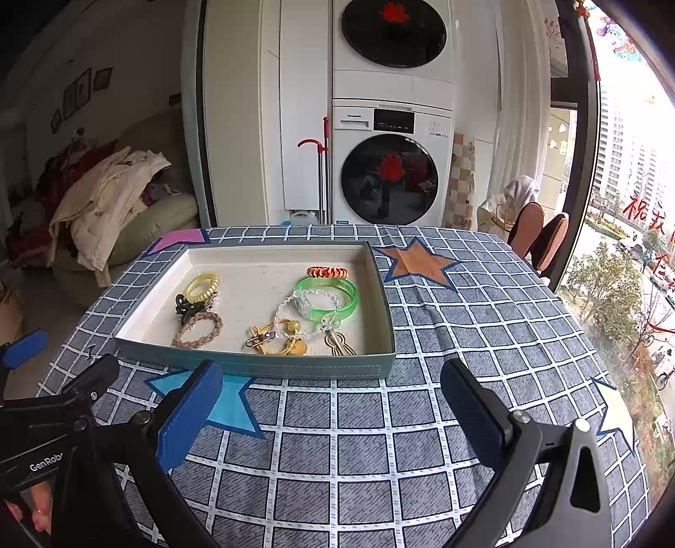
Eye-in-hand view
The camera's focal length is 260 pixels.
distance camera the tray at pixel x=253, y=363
approximately 207 mm

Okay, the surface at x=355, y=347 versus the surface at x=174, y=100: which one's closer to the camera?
the surface at x=355, y=347

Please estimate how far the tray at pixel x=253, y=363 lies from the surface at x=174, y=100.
approximately 2254 mm

